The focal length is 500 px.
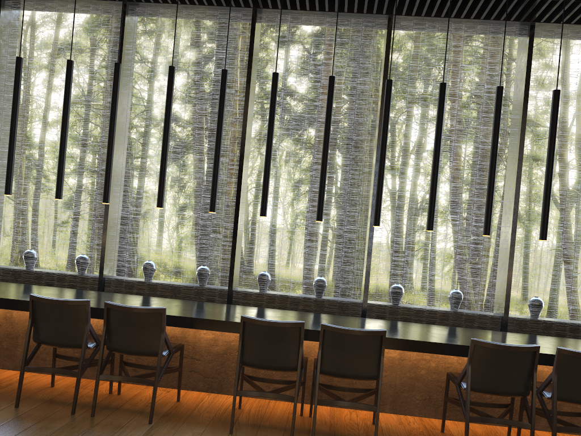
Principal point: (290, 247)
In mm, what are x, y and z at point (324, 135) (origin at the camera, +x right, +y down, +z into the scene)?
(292, -972, 4348)

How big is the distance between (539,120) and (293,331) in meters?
17.6

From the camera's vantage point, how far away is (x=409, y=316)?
18.1 feet

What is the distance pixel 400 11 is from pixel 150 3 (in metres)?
2.80

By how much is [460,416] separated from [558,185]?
16216 millimetres

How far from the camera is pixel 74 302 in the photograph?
3653 millimetres

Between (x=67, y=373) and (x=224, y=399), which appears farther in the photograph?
(x=224, y=399)

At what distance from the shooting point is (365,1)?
5.28m

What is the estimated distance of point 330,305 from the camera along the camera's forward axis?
5579mm

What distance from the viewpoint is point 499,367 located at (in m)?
3.46

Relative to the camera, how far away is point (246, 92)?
5.59 metres

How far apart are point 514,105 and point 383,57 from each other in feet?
4.94

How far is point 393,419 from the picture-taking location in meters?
4.12

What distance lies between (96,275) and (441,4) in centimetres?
487

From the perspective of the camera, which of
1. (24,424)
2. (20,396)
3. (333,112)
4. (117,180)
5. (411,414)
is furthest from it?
(333,112)

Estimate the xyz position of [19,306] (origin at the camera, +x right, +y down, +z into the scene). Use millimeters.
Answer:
(-2263, 487, 4188)

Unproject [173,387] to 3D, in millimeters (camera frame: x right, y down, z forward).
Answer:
(-1032, 1230, 4425)

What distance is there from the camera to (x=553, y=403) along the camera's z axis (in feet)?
11.2

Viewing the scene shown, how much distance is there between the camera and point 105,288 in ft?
19.0

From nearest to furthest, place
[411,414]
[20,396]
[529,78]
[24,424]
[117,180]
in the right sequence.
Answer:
[24,424], [20,396], [411,414], [529,78], [117,180]

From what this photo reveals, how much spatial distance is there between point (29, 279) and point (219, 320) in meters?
3.07

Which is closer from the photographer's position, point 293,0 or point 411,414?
point 411,414

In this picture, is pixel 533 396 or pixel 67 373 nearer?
pixel 533 396
